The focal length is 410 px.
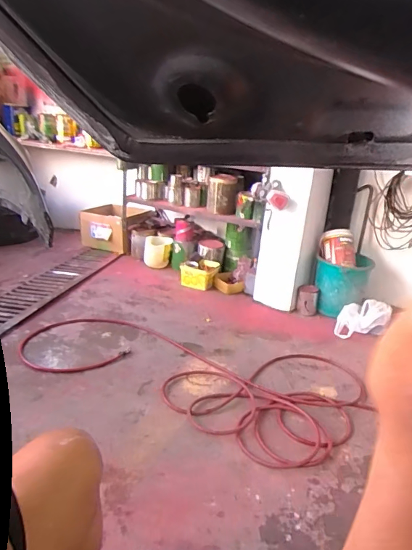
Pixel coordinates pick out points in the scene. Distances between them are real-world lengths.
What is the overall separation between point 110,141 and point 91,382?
5.068 feet

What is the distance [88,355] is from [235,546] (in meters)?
0.996

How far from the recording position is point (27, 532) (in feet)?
1.664

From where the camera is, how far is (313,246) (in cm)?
229.7

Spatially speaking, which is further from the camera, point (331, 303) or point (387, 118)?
point (331, 303)

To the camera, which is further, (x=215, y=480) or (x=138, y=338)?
(x=138, y=338)

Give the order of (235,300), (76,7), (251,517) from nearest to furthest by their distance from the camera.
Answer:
(76,7) < (251,517) < (235,300)

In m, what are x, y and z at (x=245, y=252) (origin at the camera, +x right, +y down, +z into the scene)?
(0.255, -0.147, 2.665)

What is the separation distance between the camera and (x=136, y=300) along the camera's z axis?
2316mm

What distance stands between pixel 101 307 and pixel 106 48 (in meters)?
2.135

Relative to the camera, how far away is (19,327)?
77.22 inches

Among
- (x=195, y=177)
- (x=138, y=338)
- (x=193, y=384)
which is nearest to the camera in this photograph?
(x=193, y=384)

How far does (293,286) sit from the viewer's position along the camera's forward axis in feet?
7.427

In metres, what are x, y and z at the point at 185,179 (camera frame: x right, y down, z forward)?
(-0.132, -0.608, 2.635)

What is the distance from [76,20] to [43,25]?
1.7 centimetres

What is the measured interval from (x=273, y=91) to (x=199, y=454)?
49.97 inches

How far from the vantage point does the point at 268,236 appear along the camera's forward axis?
7.140ft

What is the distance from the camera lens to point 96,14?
0.126 m

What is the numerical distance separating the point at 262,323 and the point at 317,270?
0.408 meters

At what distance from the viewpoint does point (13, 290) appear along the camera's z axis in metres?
2.397

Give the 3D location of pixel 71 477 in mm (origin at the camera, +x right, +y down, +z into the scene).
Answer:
(-180, 271, 554)

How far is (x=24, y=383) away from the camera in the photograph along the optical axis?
155.8 cm
